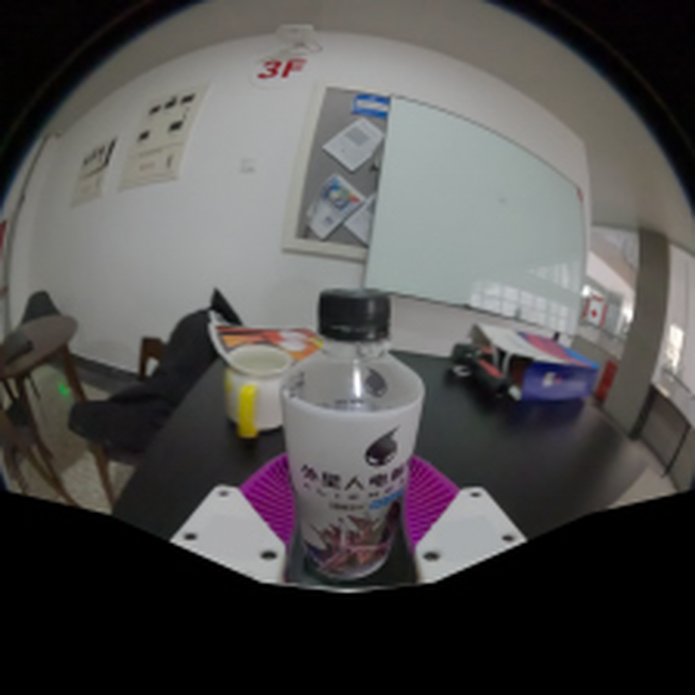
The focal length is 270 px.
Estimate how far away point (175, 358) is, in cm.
59.9
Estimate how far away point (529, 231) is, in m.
0.934
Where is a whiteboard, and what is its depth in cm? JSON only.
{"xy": [463, 215], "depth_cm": 90.6}
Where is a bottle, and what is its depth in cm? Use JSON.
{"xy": [352, 411], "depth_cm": 8.8}
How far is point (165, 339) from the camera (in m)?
1.402
